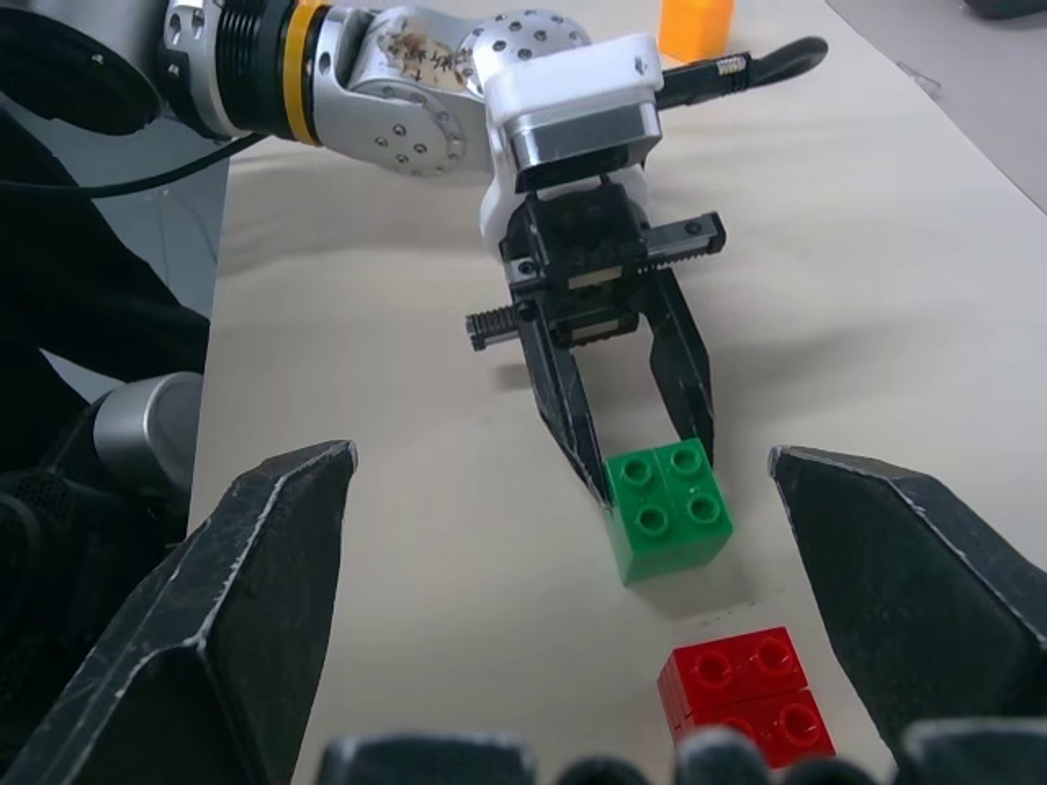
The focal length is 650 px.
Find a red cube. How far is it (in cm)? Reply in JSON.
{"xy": [745, 695], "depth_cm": 15.9}
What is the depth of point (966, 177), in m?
0.309
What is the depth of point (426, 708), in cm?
19.0
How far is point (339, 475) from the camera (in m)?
0.095
